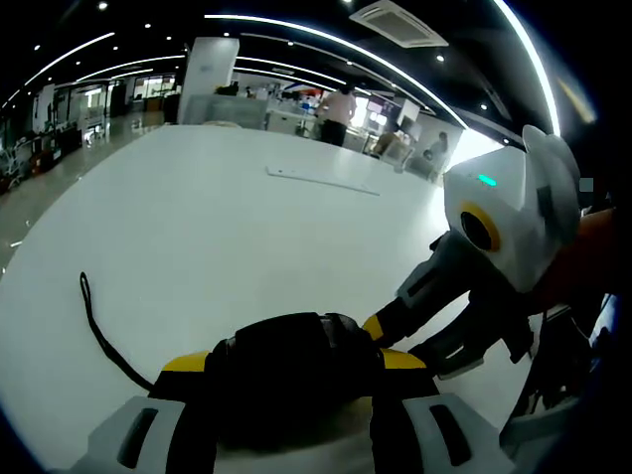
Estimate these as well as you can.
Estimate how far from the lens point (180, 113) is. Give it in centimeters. 365.8 cm
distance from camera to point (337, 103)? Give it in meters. 2.530 m
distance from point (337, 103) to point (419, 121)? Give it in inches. 161.5 in
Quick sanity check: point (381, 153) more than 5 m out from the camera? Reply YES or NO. NO
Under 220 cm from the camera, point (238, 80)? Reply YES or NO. NO
